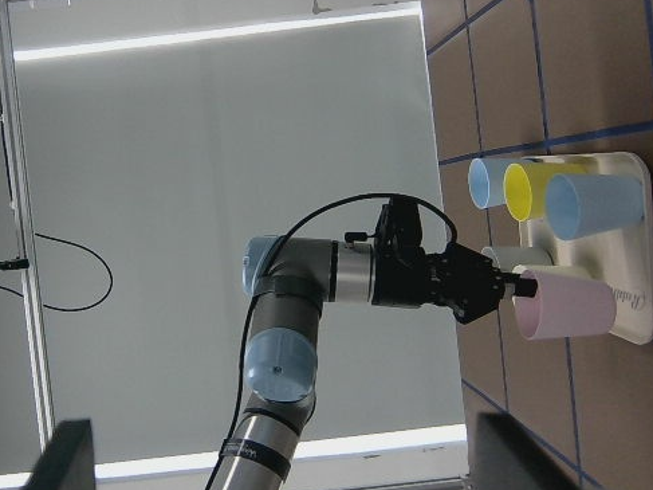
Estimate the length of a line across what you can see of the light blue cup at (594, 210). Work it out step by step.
True size: about 6.4 cm
Edges: (594, 175), (594, 232)
Size in the image = 232 - 175 = 57 px
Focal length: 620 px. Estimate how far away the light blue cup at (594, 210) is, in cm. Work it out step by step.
Depth = focal length * true size / size in the image = 620 * 6.4 / 57 = 69.6 cm
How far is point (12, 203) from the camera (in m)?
1.33
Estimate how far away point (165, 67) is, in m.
2.31
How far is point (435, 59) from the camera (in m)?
1.31
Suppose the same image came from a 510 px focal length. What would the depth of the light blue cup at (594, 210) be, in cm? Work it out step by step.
Depth = focal length * true size / size in the image = 510 * 6.4 / 57 = 57.3 cm
